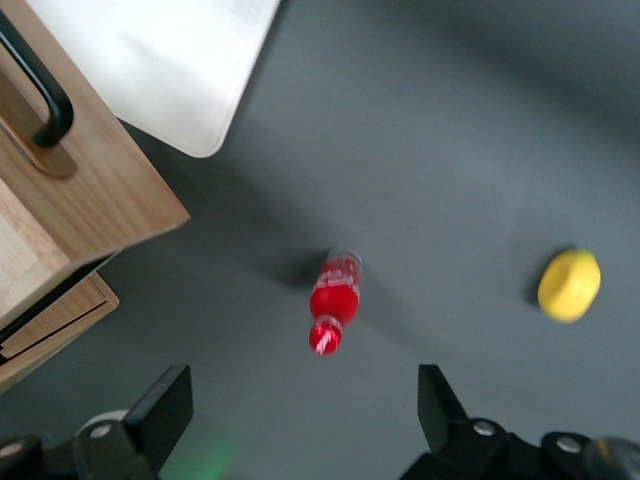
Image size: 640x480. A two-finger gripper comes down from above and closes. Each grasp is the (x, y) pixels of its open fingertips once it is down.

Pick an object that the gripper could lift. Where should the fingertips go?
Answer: [[304, 312], [354, 326]]

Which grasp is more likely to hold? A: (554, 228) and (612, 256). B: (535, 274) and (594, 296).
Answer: B

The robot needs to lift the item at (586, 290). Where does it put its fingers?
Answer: [[533, 272], [600, 293]]

